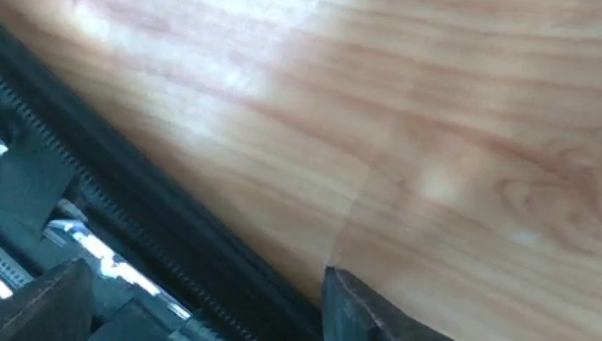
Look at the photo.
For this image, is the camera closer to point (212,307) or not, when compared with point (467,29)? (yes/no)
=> no
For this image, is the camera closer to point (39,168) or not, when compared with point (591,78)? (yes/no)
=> no
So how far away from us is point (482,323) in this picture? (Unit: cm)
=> 14.2 centimetres
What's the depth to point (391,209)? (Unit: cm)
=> 13.8 centimetres
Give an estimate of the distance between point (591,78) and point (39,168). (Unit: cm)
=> 12.4 centimetres
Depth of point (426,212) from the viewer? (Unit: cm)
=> 13.5 centimetres
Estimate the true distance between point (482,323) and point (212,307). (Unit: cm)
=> 6.4 centimetres
